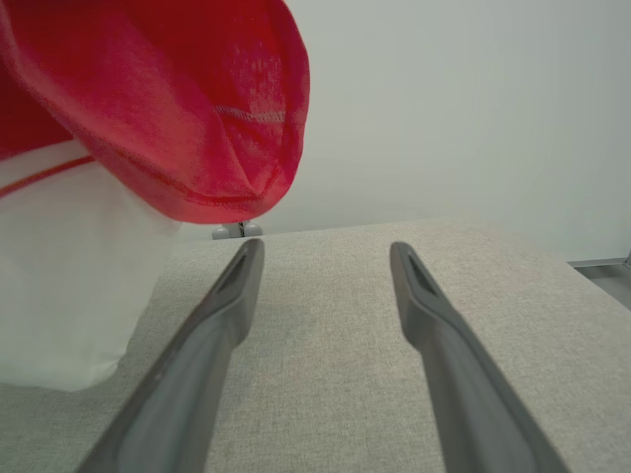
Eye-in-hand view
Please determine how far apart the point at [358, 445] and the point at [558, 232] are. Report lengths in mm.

771 mm

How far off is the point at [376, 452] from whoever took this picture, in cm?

17.8 cm

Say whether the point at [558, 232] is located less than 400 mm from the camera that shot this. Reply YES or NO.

NO

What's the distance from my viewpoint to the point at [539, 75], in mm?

568 mm

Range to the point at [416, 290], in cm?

8.4 cm

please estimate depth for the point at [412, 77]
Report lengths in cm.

57.6 cm

